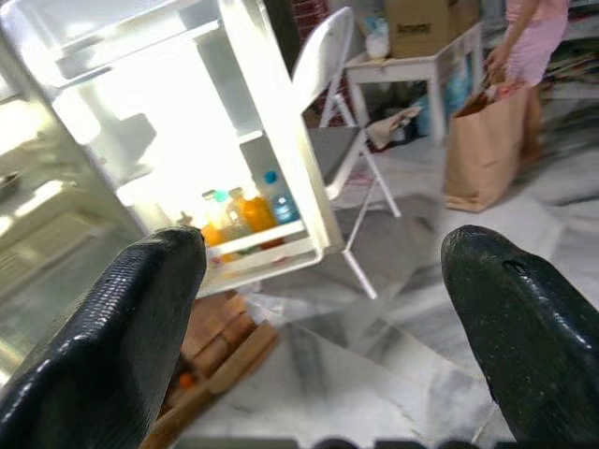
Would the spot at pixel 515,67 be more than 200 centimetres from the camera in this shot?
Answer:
no
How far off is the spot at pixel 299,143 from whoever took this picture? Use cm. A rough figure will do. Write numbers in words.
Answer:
seventy-eight centimetres
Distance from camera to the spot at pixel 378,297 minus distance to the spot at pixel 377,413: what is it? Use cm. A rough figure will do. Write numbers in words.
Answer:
twenty-six centimetres
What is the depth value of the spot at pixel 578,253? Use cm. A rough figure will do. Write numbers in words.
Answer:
one hundred one centimetres
